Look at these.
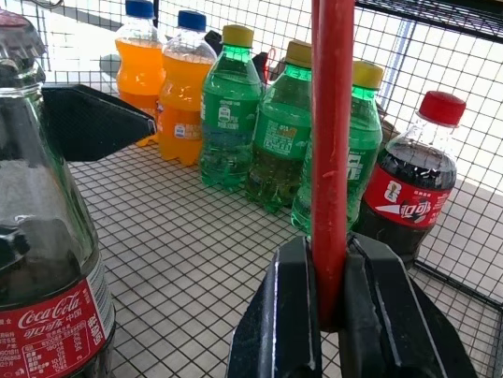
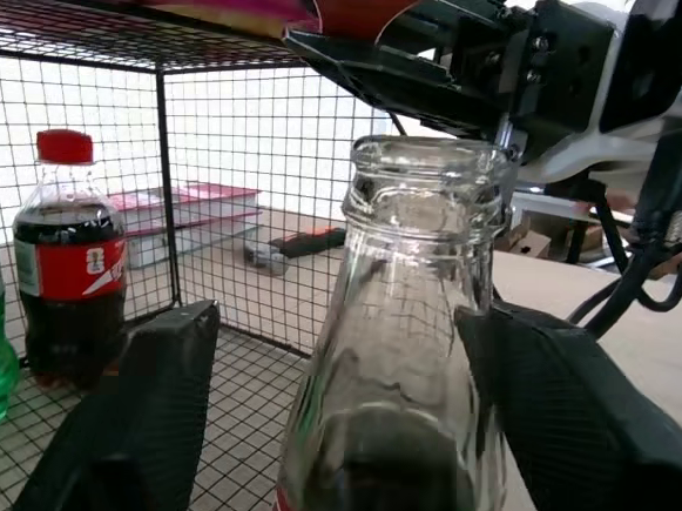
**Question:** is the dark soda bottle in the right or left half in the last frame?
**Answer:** Left

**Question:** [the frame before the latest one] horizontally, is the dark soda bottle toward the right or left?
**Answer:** Right

